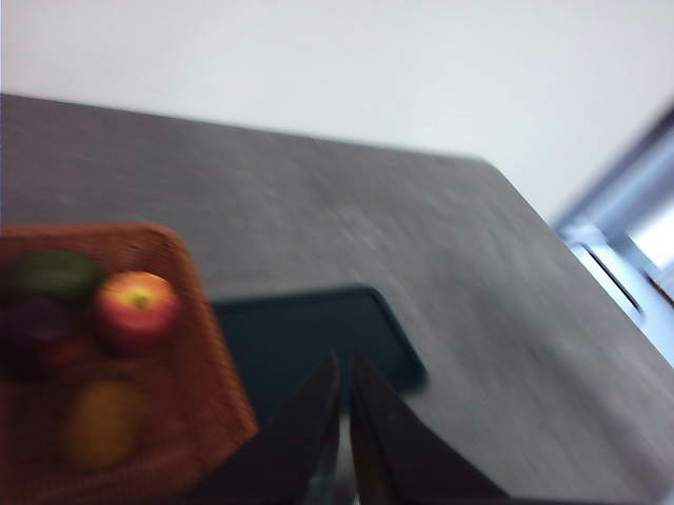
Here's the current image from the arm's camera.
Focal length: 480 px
jaw tips to the golden oval fruit at <100, 422> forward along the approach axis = 7.2 inches.
gripper approach offset of the flat dark plate at <304, 342> = 15.1 inches.
sideways and up-down gripper shift to the golden oval fruit at <100, 422> = 7.1 inches left, then 6.7 inches down.
the flat dark plate at <304, 342> left-right offset from the fingertips = 1.9 inches left.
